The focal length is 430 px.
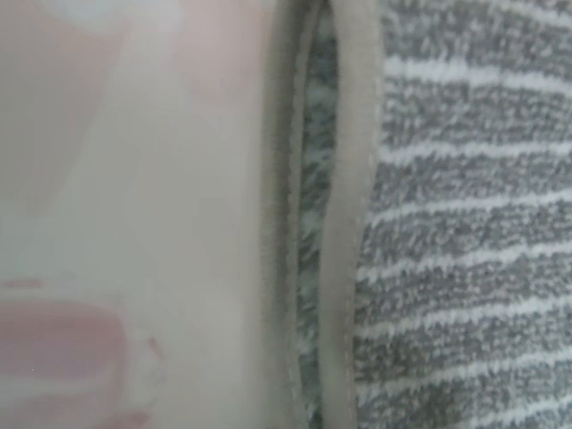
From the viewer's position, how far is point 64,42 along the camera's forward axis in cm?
8.3

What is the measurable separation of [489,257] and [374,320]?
0.030 m

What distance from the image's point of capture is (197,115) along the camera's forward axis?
0.088 metres

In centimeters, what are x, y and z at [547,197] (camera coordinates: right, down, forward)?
(6.2, -0.4, 9.2)

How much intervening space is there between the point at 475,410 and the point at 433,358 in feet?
0.065

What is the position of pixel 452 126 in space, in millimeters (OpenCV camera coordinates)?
(35, -17, 85)

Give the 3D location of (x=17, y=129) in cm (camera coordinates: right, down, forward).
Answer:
(-4.3, -1.3, 8.3)

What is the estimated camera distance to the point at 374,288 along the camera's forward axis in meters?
0.089

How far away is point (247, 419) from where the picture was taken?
97 mm

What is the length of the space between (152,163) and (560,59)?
9.0 centimetres

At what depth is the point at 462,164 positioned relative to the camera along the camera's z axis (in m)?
0.087

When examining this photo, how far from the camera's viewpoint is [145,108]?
87mm

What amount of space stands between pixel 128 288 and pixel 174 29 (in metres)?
0.046

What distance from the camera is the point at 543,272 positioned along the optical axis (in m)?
0.095

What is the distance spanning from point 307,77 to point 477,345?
0.069 m

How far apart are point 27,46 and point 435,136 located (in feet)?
0.238

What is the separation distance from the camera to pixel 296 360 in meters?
0.094

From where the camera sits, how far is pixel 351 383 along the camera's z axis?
0.092 m
